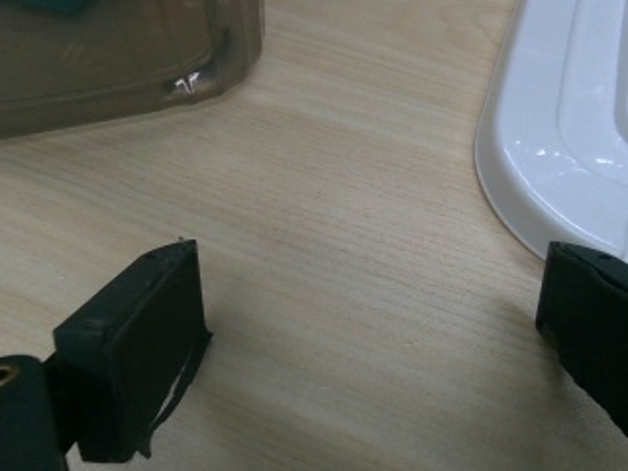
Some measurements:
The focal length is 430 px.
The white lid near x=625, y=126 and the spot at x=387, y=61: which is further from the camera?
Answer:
spot at x=387, y=61
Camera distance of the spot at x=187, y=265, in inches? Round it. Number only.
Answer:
3
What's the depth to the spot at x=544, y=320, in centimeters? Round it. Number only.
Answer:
10
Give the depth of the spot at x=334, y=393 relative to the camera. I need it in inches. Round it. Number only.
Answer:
4
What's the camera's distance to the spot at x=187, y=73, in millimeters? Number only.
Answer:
144
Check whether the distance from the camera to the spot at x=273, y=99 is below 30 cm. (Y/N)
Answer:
Y
